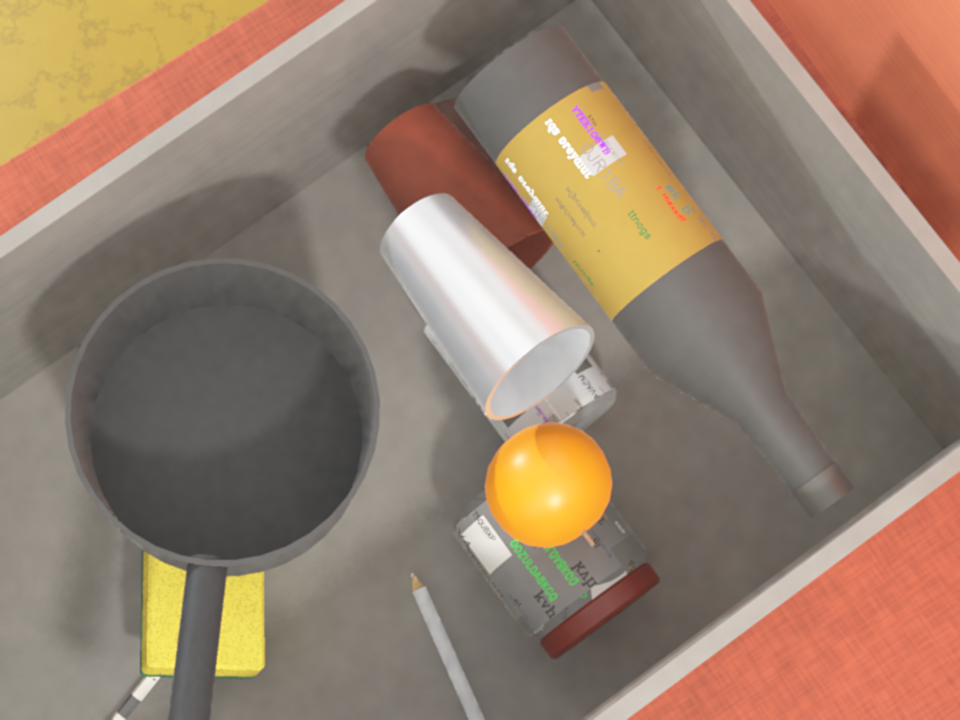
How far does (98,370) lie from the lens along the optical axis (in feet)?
3.62

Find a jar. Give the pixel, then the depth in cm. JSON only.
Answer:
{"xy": [558, 575], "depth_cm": 112.1}

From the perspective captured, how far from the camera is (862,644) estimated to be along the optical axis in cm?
120.1

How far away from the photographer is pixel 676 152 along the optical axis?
1.26 metres

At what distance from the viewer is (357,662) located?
119.9 cm

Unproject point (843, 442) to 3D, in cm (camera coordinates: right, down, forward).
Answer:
(23.1, 5.2, 122.3)

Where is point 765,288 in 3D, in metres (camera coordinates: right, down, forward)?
(0.184, -0.046, 1.243)

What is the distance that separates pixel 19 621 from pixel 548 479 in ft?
1.22

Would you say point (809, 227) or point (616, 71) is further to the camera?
point (616, 71)

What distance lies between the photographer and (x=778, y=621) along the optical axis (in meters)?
1.20

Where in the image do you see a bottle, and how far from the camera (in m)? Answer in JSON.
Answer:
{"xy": [643, 248], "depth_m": 1.031}

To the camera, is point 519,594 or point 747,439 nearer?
point 519,594

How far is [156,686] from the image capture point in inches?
47.15

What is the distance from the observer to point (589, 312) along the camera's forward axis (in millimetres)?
1241

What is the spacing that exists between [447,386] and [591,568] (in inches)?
6.89

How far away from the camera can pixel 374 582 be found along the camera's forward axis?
1209 millimetres

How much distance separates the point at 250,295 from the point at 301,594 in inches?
8.02

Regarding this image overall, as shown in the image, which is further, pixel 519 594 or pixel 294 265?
pixel 294 265

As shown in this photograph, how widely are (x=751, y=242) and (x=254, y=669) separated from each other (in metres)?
0.42
